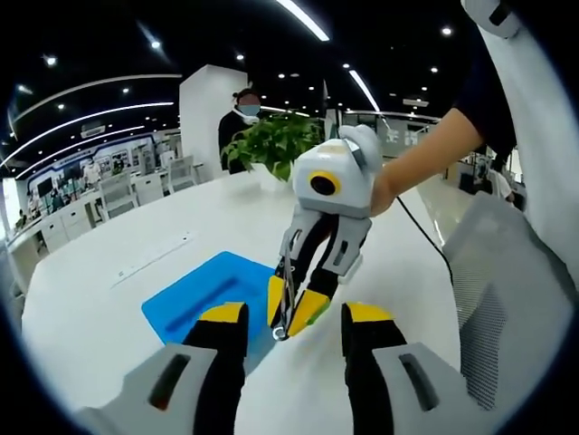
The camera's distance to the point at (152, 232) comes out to 19 inches.
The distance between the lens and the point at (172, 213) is 24 inches.
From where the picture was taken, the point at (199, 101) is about 101 inches away.
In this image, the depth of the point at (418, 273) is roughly 11 inches.
